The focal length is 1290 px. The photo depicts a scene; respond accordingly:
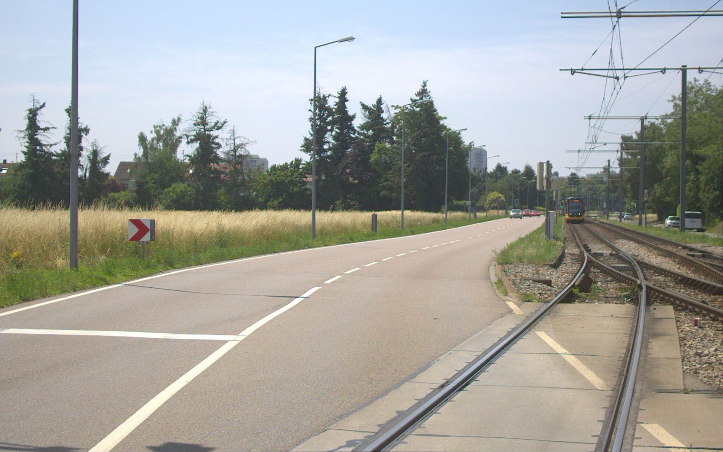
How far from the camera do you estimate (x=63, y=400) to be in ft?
33.2

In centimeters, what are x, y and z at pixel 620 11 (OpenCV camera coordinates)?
(770, -616, 3809)

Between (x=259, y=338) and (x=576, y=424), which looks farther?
(x=259, y=338)

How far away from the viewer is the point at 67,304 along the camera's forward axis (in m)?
18.7

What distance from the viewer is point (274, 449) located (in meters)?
8.32

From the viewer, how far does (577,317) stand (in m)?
18.4

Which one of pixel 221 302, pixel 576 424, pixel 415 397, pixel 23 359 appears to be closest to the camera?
pixel 576 424

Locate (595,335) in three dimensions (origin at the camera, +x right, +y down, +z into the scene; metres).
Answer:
(2.89, 1.39, 15.78)

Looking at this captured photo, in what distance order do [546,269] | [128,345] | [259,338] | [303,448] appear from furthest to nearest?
[546,269] > [259,338] > [128,345] > [303,448]

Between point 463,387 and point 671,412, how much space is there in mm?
2106

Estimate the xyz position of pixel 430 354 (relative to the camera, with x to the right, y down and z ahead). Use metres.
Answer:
(0.75, 1.39, 13.61)

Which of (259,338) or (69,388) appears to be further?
(259,338)

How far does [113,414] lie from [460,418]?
2.57 metres

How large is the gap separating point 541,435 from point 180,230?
88.7ft

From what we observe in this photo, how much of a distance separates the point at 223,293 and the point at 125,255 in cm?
959

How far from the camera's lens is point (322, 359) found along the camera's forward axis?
12916mm

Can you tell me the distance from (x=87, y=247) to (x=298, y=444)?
16866 millimetres

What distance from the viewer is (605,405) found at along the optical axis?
10354 mm

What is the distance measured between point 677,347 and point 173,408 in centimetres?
697

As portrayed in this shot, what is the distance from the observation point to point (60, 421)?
29.6ft

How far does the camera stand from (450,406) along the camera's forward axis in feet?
33.8

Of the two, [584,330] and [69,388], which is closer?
[69,388]

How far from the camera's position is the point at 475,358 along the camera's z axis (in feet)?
43.9
